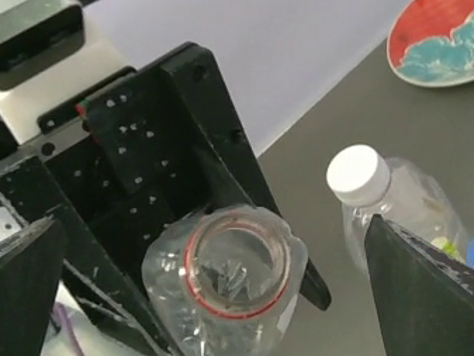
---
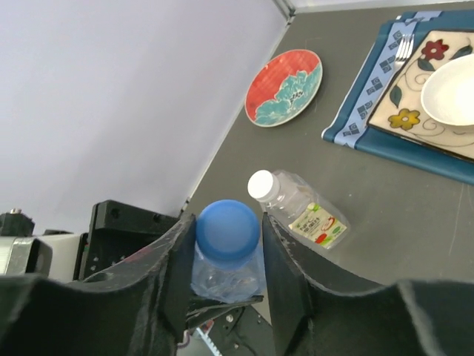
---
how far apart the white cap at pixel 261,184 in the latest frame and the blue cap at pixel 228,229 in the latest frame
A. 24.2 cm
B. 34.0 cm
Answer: A
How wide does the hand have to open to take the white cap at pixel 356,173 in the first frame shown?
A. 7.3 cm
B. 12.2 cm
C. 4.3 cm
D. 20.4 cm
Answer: C
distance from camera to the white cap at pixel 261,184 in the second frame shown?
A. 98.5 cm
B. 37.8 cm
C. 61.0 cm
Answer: B
